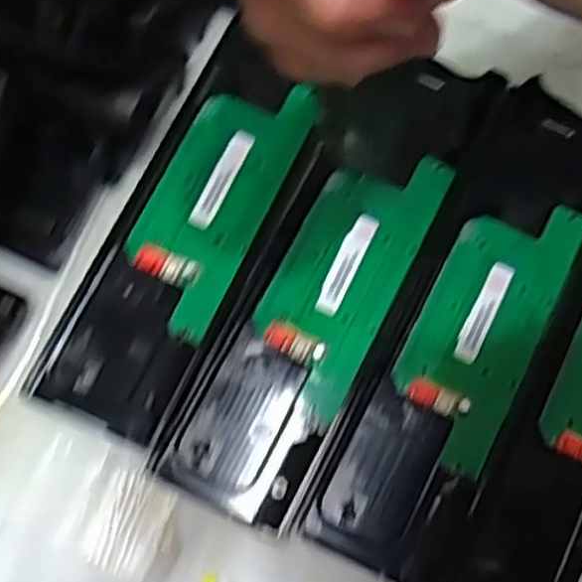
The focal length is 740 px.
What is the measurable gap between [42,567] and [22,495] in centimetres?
3.3

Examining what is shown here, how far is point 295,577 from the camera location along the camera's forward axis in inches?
12.14

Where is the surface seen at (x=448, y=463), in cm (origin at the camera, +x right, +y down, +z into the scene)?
(6.9, 7.6, 31.6)

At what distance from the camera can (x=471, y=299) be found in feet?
1.11

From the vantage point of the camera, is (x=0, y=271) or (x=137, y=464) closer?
(x=137, y=464)

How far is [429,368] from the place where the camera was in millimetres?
330

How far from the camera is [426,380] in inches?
12.79

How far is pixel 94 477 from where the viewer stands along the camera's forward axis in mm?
328

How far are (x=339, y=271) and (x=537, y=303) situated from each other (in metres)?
0.09

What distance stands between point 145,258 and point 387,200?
4.61 inches

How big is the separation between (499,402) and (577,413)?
0.117ft

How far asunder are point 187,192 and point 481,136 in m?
0.15

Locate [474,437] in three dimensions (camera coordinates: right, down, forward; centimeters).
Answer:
(8.1, 6.5, 31.8)

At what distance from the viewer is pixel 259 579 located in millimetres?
310

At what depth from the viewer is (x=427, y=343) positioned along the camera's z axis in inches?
13.12

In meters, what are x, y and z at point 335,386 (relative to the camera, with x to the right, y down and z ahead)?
(0.020, 0.043, 0.324)

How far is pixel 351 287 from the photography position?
0.34 m

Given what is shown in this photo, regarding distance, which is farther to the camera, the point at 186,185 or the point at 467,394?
the point at 186,185

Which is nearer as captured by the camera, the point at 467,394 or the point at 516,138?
the point at 467,394

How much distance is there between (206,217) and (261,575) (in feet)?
0.55

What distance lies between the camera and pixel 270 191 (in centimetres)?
36.1
